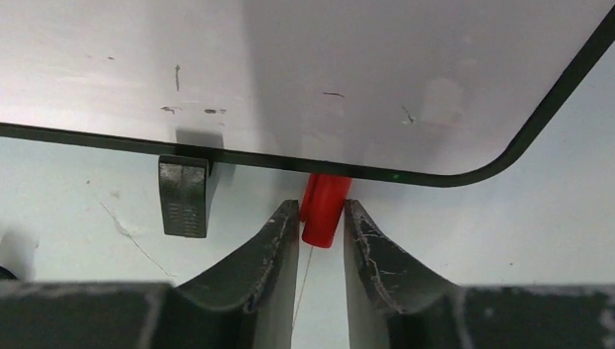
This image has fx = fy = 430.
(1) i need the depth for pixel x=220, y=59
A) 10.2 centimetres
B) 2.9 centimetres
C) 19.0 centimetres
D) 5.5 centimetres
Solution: A)
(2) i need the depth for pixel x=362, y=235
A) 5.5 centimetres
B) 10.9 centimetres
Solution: B)
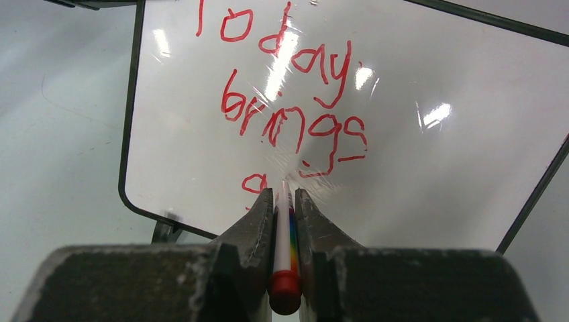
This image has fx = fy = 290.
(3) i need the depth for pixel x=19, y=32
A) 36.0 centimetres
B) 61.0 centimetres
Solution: A)
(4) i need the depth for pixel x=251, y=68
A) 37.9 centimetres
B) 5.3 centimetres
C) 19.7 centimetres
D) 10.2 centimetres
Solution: C)
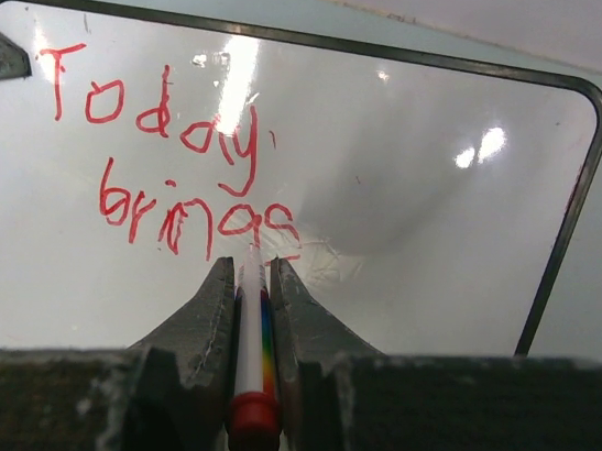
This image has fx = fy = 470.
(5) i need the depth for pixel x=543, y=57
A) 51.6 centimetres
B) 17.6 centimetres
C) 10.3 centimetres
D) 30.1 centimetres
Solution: A)
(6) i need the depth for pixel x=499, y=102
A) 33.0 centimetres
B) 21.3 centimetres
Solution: B)
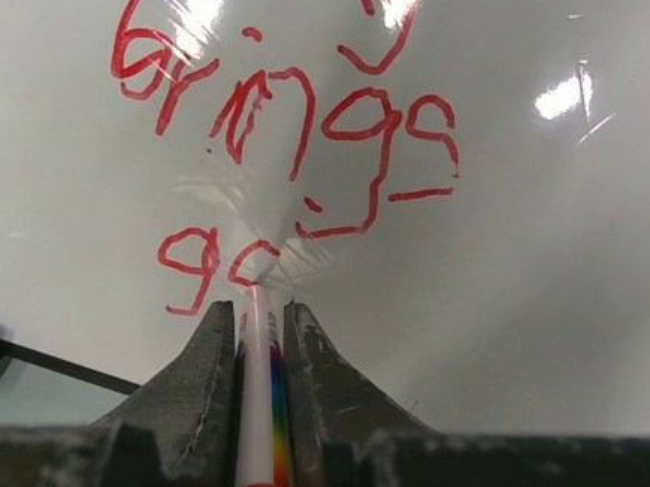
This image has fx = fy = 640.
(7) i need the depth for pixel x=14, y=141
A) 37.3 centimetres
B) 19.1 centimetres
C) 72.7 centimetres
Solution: B)
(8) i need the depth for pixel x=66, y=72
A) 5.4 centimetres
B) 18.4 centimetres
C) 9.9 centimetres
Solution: B)
